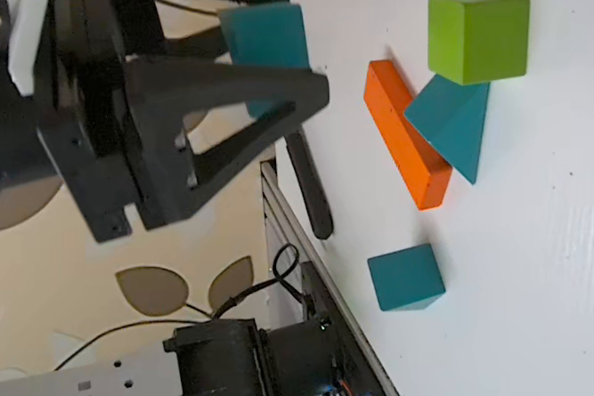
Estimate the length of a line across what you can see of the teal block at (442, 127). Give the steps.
Actual size ~ 3.4 cm
Edges: (409, 122), (482, 133)
Apparent size = sqrt((482 - 409)**2 + (133 - 122)**2) = 74 px
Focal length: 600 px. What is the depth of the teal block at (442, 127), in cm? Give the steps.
Depth = focal length * actual size / apparent size = 600 * 3.4 / 74 = 27.6 cm
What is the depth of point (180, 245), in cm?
84.2
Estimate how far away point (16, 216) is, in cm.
74.3
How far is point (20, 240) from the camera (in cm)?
75.6
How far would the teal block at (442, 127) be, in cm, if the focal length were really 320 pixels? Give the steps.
Depth = focal length * actual size / apparent size = 320 * 3.4 / 74 = 14.7 cm
